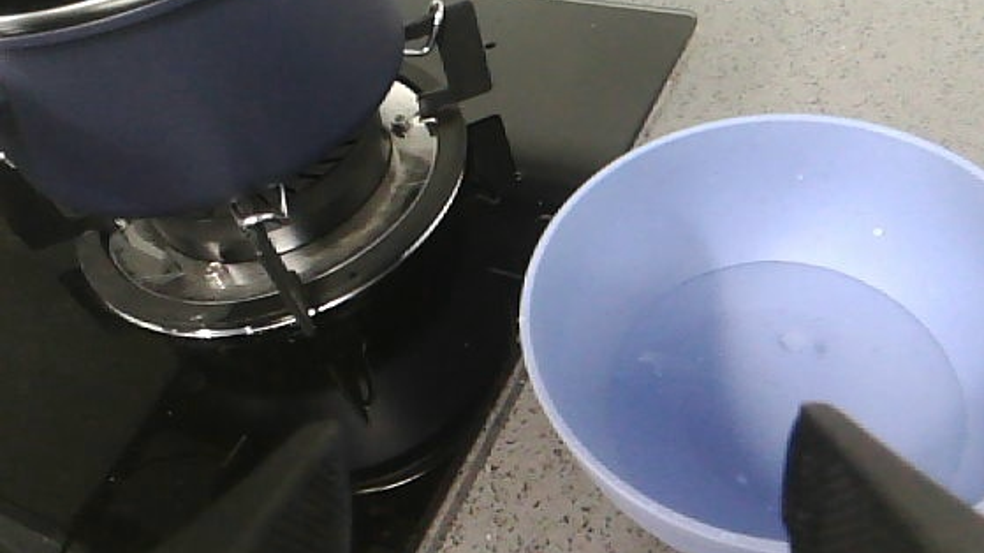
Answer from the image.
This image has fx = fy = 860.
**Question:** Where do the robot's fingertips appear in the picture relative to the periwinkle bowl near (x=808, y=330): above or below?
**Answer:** below

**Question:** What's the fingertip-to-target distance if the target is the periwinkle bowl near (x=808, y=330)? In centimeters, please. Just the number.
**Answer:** 19.9

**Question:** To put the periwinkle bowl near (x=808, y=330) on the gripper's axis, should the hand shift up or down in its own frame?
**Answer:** down

